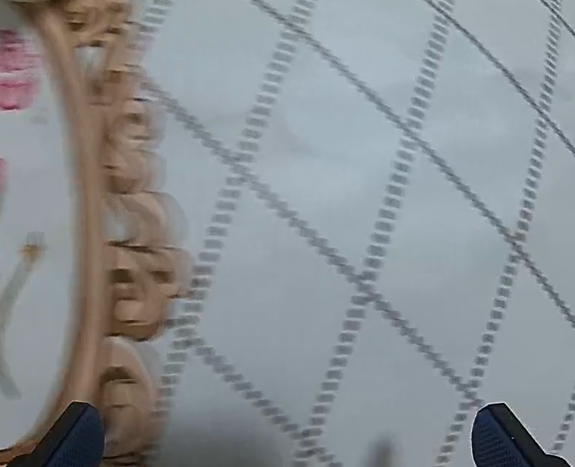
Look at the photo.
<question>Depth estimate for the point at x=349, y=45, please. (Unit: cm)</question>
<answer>Somewhere near 15.4 cm.</answer>
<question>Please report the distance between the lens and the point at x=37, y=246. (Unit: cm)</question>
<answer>Its depth is about 14.4 cm.</answer>
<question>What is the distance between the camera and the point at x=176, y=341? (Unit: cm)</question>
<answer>It's 14.3 cm away.</answer>
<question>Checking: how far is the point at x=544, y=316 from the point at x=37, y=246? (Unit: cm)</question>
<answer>Around 18.6 cm, point to point.</answer>
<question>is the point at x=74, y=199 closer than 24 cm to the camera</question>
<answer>Yes.</answer>
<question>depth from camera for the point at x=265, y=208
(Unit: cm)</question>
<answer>The camera is 14.8 cm from the point at x=265, y=208.</answer>
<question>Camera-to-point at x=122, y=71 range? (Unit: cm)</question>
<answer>15.0 cm from the camera.</answer>
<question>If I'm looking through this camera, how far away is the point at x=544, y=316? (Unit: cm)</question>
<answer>I'd estimate 14.8 cm.</answer>
